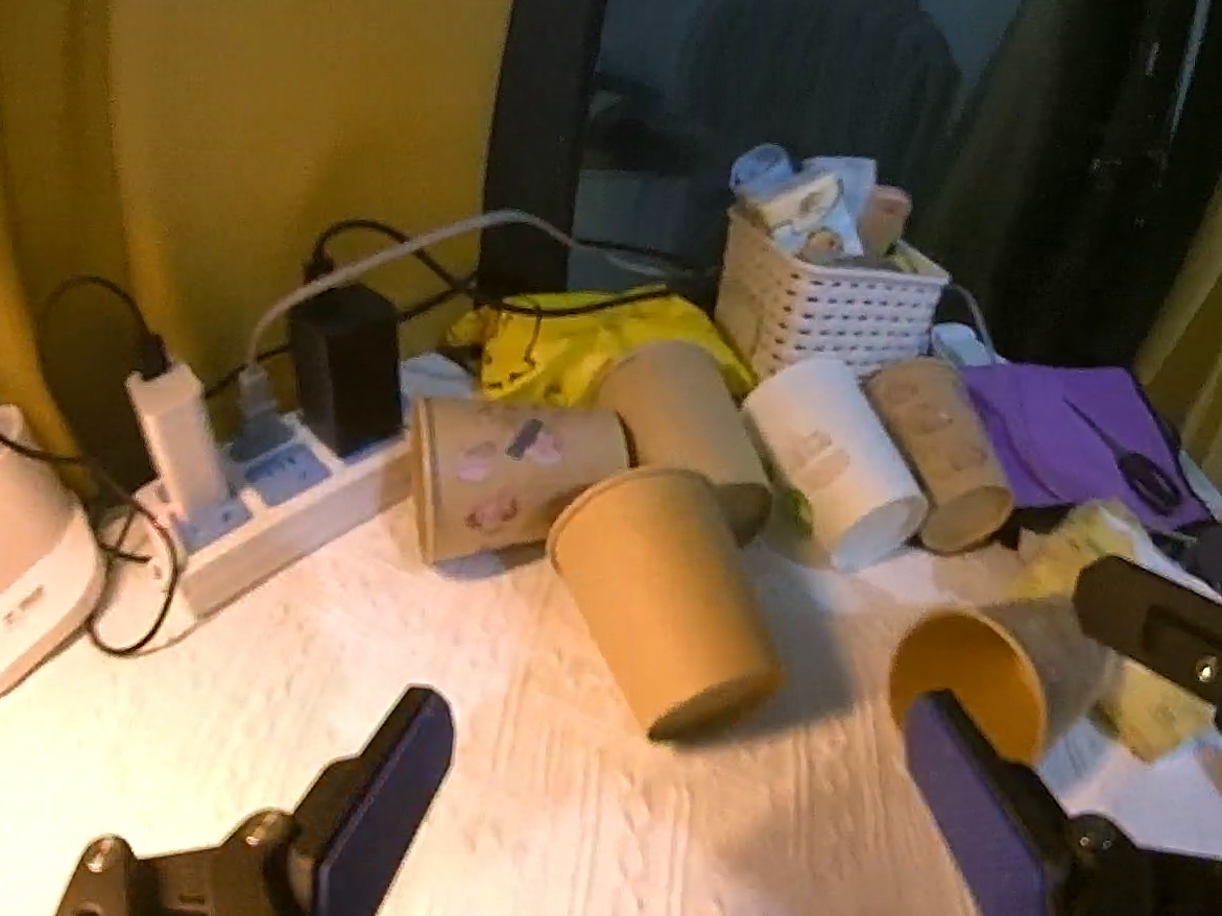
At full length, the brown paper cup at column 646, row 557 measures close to 92 mm.
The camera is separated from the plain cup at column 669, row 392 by 276 mm.
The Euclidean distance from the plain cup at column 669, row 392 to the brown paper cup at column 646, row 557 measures 96 mm.
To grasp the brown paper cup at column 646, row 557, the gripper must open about 55 mm.
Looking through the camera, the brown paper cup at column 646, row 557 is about 210 mm away.
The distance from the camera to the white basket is 301 mm.
